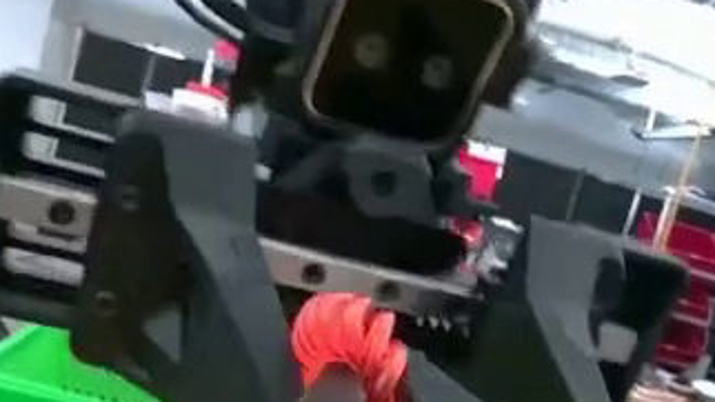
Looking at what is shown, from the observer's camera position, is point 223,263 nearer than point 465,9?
Yes

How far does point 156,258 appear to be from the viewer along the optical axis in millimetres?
150

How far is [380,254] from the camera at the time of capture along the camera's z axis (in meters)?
0.188

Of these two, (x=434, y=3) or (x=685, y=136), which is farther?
(x=685, y=136)

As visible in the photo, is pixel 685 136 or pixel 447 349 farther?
pixel 685 136

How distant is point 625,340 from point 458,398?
5.06 inches

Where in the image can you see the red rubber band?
(354, 358)

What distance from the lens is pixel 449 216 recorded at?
7.91 inches

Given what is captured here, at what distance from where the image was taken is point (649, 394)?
2.349 meters

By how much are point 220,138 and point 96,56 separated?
4.227 metres

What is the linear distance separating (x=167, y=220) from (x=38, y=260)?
54 mm

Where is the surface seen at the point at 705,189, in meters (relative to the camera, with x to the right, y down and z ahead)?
(2.278, -0.059, 4.889)

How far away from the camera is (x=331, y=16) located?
178 millimetres

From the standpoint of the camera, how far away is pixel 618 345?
0.659 feet

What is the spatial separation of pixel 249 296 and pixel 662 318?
0.130 meters

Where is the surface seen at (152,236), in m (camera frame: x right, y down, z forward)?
(-0.044, 0.008, 0.149)

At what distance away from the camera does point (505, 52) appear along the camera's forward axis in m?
0.190

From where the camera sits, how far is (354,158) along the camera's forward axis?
0.189m
